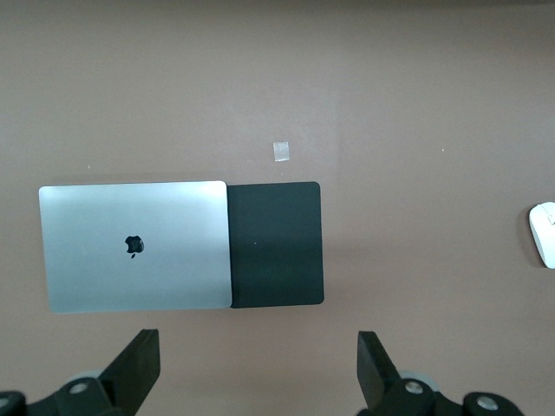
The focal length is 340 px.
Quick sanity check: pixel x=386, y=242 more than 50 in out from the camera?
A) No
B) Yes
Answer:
A
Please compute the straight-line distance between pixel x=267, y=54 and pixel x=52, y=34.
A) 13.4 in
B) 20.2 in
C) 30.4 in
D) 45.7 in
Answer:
A
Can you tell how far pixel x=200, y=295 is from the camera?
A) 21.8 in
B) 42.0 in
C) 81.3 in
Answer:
A
